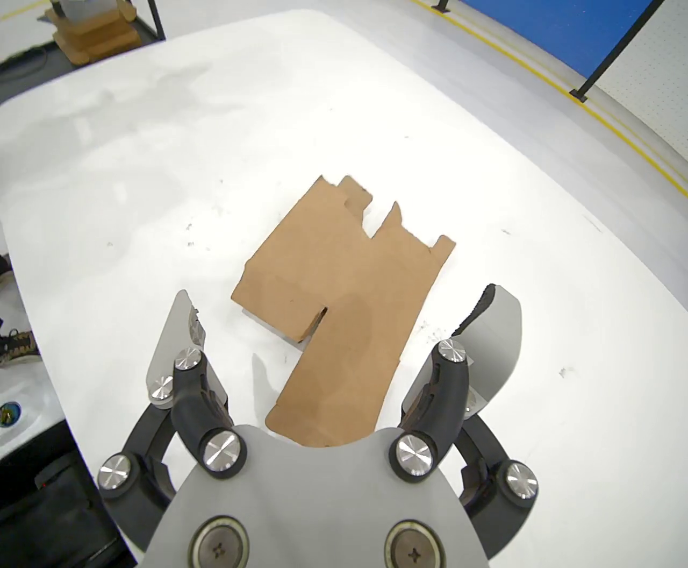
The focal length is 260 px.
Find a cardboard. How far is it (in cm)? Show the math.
Position in the image: (319, 265)
Endpoints: (242, 274), (404, 345)
Size in the image = √((404 − 242)² + (345 − 274)²) = 177 px
True size ≈ 15.7 cm
Depth = focal length × true size ÷ size in the image = 260 × 15.7 ÷ 177 = 23.1 cm
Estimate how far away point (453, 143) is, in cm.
35.6
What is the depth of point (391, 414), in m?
0.212
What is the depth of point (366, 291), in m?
0.241
